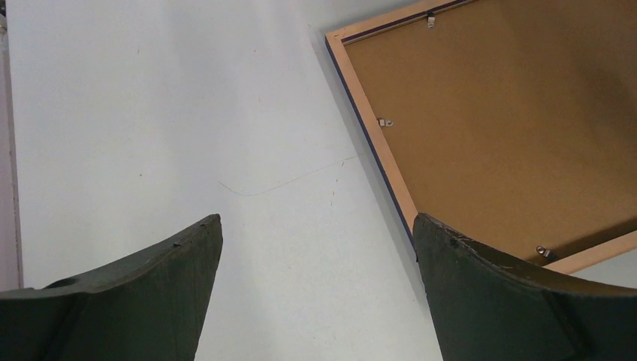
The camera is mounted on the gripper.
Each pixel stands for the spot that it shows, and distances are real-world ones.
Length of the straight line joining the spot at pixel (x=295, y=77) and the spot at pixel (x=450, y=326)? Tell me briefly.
roughly 34.0 centimeters
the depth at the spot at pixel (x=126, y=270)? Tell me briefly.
8.4 centimeters or so.
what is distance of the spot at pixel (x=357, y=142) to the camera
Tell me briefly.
36.7 centimeters or so.
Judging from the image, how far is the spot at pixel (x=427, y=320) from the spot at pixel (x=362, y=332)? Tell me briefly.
Roughly 6.6 centimeters.
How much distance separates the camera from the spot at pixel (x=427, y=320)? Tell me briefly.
About 31.8 centimeters from the camera.
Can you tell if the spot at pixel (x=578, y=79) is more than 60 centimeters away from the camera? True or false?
False.
